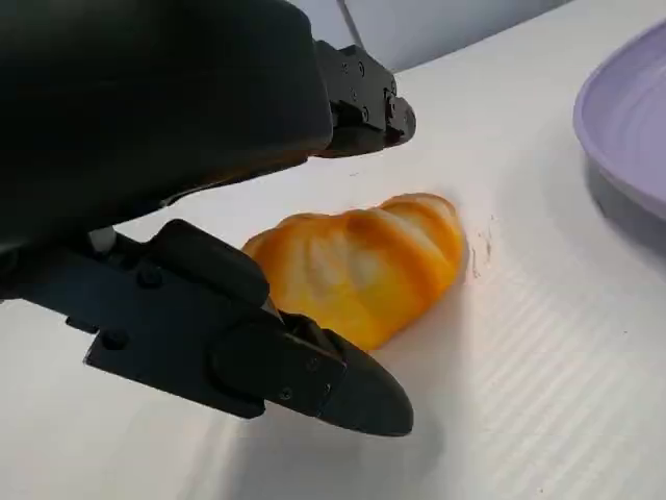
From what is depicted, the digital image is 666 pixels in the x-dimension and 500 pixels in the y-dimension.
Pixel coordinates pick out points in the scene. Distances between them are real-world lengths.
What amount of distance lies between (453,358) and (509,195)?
0.093m

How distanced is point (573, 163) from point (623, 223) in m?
0.050

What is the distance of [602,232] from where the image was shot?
15.0 cm

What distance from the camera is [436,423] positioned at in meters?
0.121

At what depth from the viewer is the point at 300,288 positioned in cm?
14.0

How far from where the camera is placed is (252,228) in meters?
0.296

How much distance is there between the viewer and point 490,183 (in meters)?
0.205

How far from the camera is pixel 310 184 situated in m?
0.310

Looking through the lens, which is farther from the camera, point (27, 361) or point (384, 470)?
point (27, 361)

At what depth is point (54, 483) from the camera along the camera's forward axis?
0.582 feet

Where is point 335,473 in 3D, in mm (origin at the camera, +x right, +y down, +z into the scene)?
(-1, 67, 123)

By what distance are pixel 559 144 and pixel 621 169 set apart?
52 mm

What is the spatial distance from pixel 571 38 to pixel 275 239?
0.952 feet

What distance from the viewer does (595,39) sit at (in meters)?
0.282

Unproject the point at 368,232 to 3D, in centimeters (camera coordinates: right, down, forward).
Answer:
(1.0, -0.6, 13.9)

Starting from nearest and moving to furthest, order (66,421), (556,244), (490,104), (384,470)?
(384,470), (556,244), (66,421), (490,104)

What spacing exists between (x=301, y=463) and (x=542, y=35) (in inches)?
14.28

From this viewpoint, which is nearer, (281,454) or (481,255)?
(281,454)

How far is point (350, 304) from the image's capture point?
0.448 feet

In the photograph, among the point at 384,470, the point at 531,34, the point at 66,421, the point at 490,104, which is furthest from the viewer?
the point at 531,34

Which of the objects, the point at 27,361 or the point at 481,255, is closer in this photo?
the point at 481,255

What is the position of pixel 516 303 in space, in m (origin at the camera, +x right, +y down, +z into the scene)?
(0.062, 0.018, 0.142)

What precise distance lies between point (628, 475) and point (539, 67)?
278 mm
